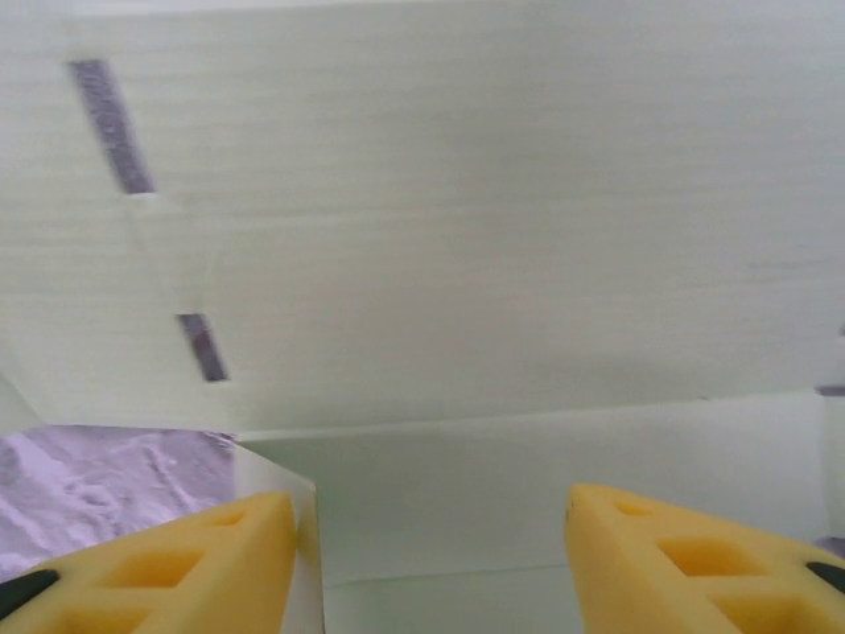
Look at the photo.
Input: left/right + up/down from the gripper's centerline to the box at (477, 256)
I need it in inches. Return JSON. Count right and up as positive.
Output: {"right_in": 0.3, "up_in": 1.6}
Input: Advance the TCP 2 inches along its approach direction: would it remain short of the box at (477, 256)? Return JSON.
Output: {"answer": false}
